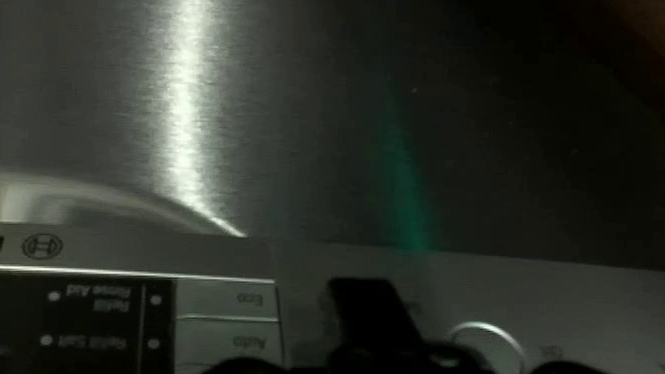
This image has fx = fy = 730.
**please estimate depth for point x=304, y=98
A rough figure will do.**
It's 36 centimetres away.

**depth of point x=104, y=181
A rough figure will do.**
27 centimetres, roughly.

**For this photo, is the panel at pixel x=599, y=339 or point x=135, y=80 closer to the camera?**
That would be the panel at pixel x=599, y=339.

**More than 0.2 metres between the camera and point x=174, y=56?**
Yes

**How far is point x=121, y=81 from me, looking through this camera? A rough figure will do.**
About 34 centimetres from the camera.

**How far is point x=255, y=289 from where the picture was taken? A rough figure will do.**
Approximately 21 centimetres.

